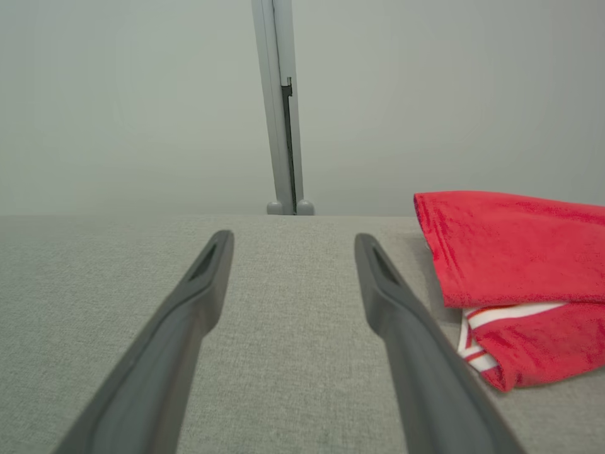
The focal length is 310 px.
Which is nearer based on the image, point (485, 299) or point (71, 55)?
point (485, 299)

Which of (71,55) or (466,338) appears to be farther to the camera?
(71,55)

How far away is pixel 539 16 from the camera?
48.2cm

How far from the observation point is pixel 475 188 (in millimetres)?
642

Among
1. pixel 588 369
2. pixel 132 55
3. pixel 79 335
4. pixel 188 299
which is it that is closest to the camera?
pixel 188 299

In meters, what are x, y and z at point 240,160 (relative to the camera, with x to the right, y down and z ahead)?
(-0.140, -0.151, 0.687)

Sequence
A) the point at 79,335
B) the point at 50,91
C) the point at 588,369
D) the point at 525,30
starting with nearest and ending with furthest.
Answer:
1. the point at 588,369
2. the point at 79,335
3. the point at 525,30
4. the point at 50,91

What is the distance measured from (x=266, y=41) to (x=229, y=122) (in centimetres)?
17.3

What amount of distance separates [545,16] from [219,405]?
70.1 centimetres

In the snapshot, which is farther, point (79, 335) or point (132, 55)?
point (132, 55)

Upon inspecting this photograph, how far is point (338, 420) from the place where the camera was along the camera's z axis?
18.2cm

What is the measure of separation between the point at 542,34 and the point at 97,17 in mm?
816

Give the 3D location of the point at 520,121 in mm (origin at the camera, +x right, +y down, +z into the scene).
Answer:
(406, -197, 567)

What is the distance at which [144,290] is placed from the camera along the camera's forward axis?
0.291m

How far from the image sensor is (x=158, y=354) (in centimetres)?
6.4

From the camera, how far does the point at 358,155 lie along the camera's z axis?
0.646m

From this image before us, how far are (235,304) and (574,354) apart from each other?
245 mm

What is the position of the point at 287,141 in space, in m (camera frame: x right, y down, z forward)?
(-0.033, -0.188, 0.671)

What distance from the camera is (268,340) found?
0.761 feet

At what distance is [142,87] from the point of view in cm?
63.5

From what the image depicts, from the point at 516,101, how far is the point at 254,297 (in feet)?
1.934

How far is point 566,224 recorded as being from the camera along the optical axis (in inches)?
9.95

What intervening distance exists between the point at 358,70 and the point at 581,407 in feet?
1.827
